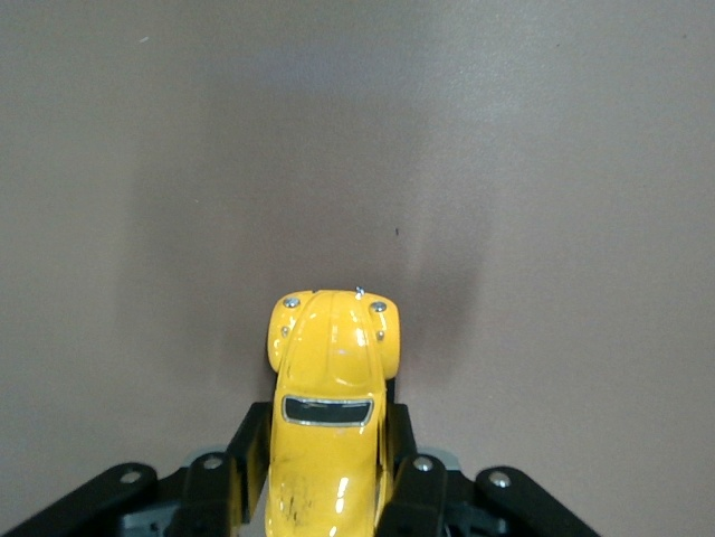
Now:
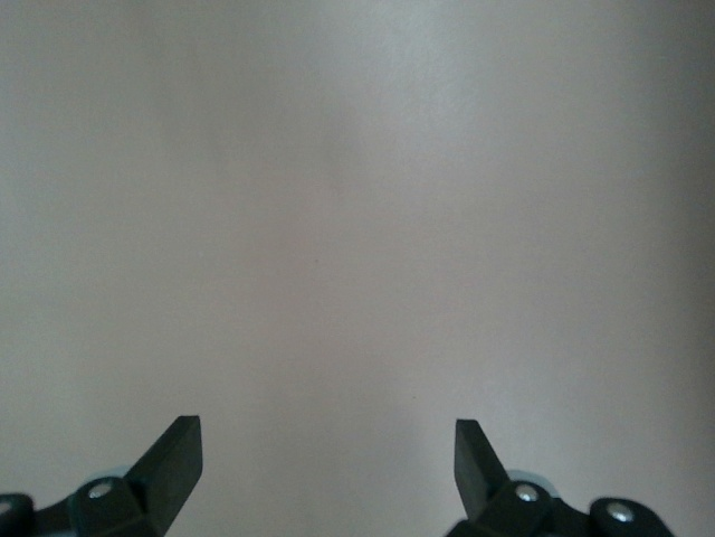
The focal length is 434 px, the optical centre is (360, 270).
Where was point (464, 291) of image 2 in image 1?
[686, 359]
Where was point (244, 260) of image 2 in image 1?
[239, 95]
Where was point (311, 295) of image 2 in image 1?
[355, 235]
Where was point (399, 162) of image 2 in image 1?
[666, 30]
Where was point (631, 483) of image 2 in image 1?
out of view
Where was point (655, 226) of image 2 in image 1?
out of view
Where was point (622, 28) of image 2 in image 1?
out of view
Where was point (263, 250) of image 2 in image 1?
[292, 91]
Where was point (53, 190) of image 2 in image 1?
out of view
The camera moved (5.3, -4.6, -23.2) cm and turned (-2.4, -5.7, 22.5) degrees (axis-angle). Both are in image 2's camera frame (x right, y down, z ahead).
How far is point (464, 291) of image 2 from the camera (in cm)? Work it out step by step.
Match in image 1: (686, 359)
Lens distortion: small
With the camera's turn undone = (686, 359) rotated by (2.4, 5.7, -22.5) degrees = (765, 196)
Parallax in x = 765 - 464 = 301 px
Pixels from centre = 765 - 360 = 405 px
Depth = (focal length * move right - pixels from centre * move ahead) / parallax = (434 * 5.3 - 405 * (-23.2)) / 301 = (2300.2 - (-9396)) / 301 = 11696.2 / 301 = 38.9 cm
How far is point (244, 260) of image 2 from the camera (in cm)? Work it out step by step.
Match in image 1: (239, 95)
Lens distortion: small
With the camera's turn undone = (239, 95) rotated by (2.4, 5.7, -22.5) degrees = (222, 130)
Parallax in y = 130 - 260 = -130 px
Pixels from centre = 130 - 270 = -140 px
Depth = (focal length * move down - pixels from centre * move ahead) / parallax = (434 * (-4.6) - (-140) * (-23.2)) / (-130) = (-1996.4 - 3248) / (-130) = -5244.4 / (-130) = 40.3 cm
